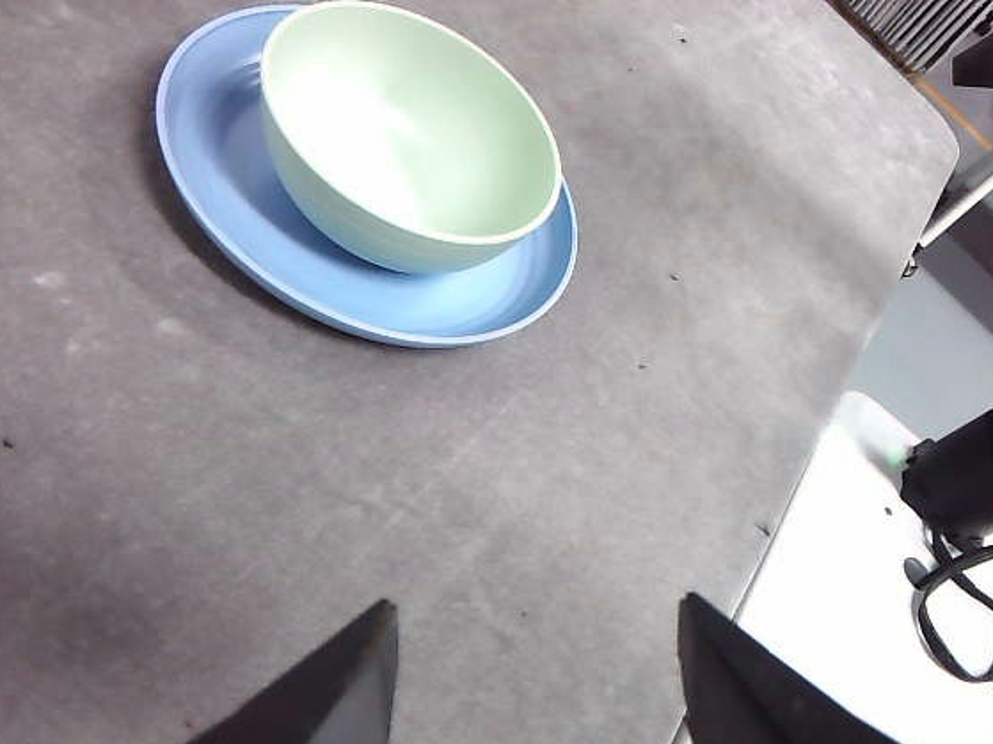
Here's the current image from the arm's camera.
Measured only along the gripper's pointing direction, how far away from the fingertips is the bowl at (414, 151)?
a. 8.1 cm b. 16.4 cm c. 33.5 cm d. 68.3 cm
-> c
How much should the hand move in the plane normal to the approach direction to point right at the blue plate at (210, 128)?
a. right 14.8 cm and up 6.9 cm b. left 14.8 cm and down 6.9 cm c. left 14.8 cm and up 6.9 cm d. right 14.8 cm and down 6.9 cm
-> c
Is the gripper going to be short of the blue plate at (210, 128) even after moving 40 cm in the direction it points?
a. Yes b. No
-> b
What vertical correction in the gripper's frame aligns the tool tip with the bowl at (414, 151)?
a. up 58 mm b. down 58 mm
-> a
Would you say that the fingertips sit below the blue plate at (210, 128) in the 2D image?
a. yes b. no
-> a
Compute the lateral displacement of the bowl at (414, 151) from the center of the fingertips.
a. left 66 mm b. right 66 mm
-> a
